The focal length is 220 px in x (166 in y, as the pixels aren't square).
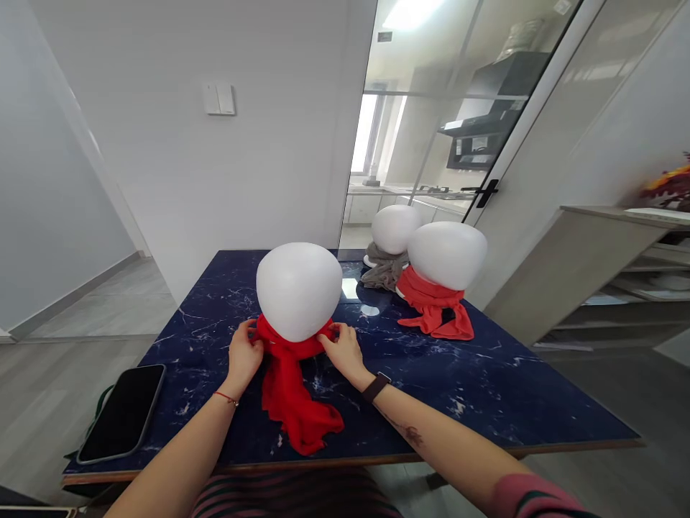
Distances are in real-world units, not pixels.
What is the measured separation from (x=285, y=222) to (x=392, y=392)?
72.3cm

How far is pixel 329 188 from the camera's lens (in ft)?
2.647

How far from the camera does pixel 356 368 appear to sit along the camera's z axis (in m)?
0.382

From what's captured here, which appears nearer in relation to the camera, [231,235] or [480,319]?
[480,319]

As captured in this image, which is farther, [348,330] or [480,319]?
[480,319]

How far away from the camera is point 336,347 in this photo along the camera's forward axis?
0.405m

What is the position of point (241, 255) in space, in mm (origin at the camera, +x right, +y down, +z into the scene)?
(-418, -22, 838)

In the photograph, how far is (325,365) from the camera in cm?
43.4

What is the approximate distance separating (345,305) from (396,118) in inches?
132.89

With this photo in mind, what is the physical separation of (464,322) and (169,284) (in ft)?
4.009

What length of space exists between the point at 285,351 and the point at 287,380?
2.48 inches

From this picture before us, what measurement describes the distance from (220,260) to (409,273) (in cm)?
66.4

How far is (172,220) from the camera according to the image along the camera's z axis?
3.168ft

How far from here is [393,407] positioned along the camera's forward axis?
34.7 centimetres

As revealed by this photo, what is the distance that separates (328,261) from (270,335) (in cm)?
23.7

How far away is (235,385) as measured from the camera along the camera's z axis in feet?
1.036

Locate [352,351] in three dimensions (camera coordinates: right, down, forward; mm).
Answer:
(11, 219, 407)

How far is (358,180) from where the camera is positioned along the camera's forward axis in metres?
3.259

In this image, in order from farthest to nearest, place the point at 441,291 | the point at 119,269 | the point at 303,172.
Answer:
the point at 119,269, the point at 303,172, the point at 441,291

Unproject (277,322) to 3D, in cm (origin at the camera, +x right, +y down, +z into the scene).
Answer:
(-11.2, 14.0, 35.7)

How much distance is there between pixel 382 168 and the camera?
10.361ft

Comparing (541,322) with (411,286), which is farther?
(541,322)

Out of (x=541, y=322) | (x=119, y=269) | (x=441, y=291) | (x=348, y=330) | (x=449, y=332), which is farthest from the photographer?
(x=119, y=269)
